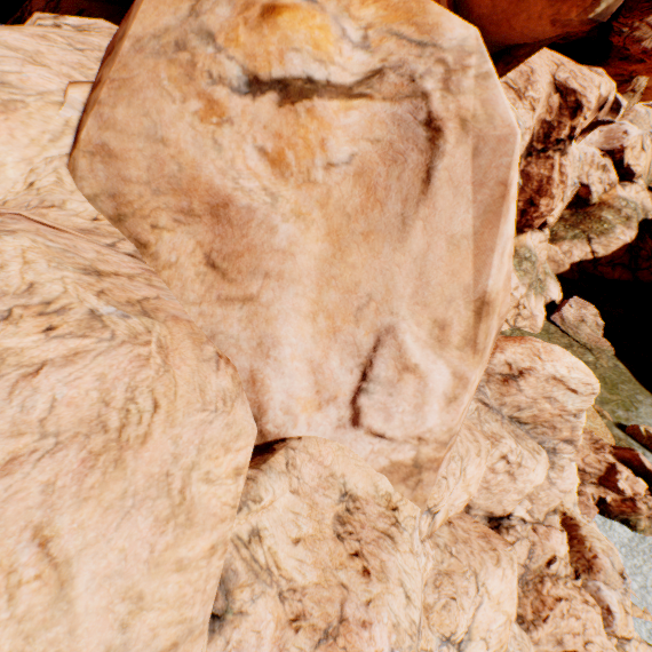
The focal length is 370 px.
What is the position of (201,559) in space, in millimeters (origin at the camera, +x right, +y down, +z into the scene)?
(-778, 1461, 2231)

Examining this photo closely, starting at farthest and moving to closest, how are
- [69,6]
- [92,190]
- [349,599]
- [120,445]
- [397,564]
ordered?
[69,6] → [92,190] → [397,564] → [349,599] → [120,445]

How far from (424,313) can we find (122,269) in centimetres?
323

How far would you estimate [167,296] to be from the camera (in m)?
3.79

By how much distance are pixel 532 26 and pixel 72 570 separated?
12458 mm

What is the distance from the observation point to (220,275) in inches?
163

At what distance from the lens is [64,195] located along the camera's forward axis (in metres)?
4.45

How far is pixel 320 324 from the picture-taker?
389cm

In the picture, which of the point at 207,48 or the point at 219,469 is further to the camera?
the point at 207,48

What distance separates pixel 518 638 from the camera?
5.48m

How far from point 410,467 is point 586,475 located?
1234 cm

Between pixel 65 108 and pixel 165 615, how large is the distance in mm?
6458

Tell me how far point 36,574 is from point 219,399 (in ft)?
4.55

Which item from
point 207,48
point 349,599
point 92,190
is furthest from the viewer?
point 92,190

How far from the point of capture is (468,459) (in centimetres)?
484

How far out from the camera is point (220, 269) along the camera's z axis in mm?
4149

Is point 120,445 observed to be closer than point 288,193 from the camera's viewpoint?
Yes

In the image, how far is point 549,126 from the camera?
16431 millimetres

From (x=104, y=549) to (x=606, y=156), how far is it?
36408mm

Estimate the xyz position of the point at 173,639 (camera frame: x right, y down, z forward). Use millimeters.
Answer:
(-867, 1778, 2008)

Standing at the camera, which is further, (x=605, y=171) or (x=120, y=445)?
(x=605, y=171)

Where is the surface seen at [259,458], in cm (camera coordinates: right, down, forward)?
(-68, 133, 363)

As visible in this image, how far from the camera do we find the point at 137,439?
2.34 metres
